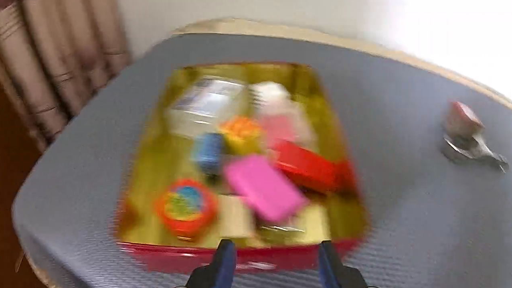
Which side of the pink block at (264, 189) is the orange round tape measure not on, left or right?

right

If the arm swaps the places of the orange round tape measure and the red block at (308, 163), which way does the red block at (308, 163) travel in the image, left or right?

left

